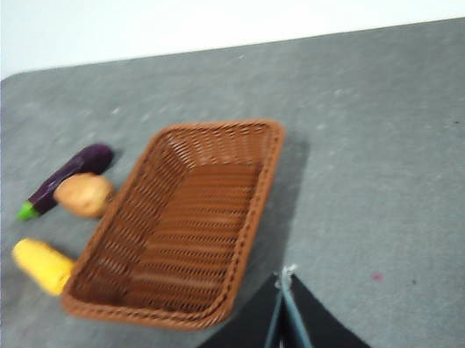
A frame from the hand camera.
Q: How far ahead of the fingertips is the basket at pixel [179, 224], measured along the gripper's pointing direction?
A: about 346 mm
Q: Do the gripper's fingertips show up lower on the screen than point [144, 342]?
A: no
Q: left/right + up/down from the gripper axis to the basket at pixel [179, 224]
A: left 137 mm, down 133 mm
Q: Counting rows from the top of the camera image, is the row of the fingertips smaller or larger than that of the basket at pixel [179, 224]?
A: larger
